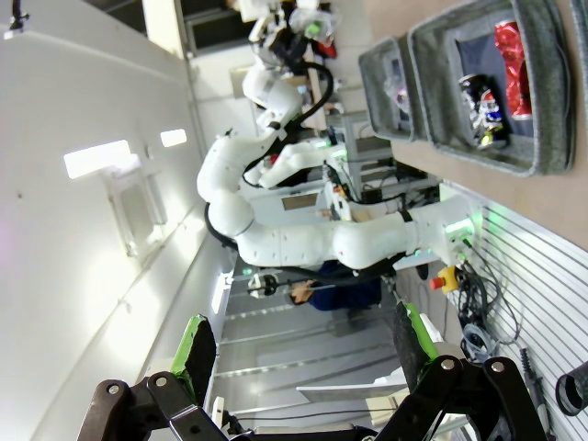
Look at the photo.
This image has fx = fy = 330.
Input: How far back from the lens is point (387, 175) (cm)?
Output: ~251.8 centimeters
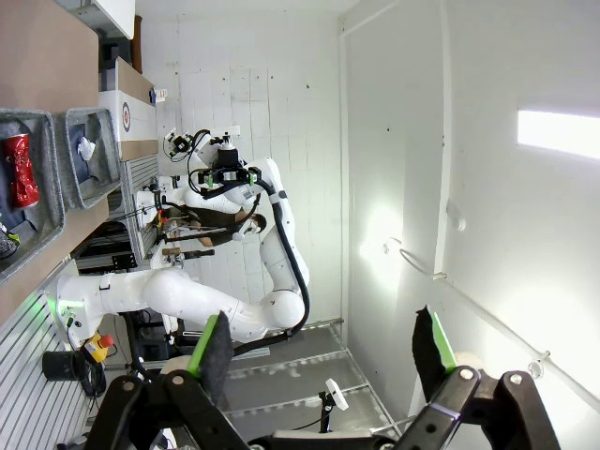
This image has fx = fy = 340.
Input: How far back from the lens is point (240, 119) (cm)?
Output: ~337.8 centimeters
